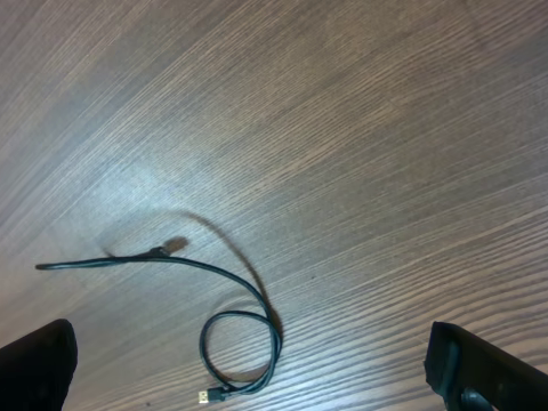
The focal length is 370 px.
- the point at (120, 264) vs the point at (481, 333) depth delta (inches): 3.6
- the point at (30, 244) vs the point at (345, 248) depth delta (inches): 4.4
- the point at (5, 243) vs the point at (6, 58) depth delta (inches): 2.7
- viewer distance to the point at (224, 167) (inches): 14.2
